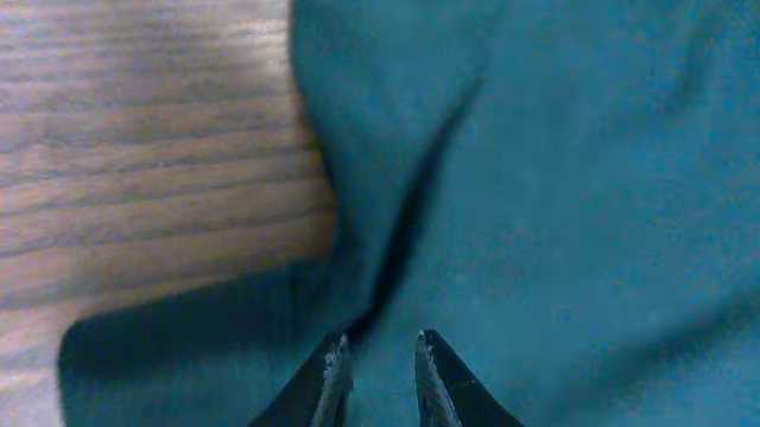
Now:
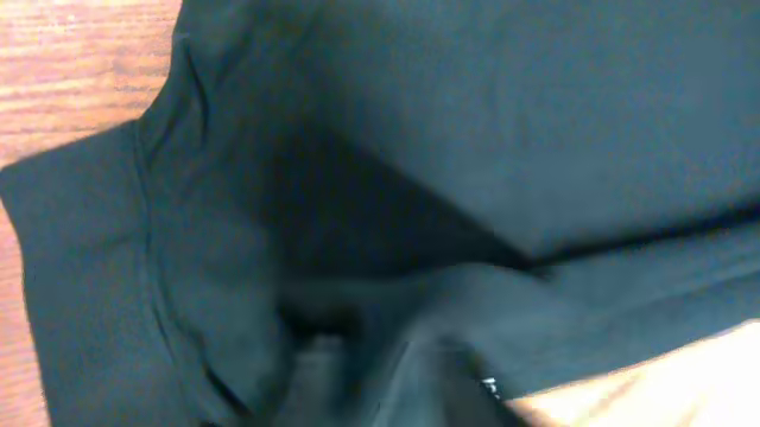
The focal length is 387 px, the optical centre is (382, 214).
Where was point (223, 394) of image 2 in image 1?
out of view
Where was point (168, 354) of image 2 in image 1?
out of view
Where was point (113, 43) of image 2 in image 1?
[36, 92]
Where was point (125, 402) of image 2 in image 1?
out of view
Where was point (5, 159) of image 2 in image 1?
out of view
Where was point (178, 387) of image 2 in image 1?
out of view
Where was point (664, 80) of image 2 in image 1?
out of view
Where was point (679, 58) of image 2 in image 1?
out of view
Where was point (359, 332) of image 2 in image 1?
out of view
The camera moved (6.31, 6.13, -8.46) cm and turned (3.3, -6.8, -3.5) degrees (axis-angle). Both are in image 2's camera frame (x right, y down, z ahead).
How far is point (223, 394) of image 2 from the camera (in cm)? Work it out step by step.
In image 1: out of view, so can't triangulate
Estimated depth ~ 19.9 cm
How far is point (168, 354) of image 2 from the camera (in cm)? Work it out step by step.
In image 1: out of view, so can't triangulate
Estimated depth ~ 19.7 cm
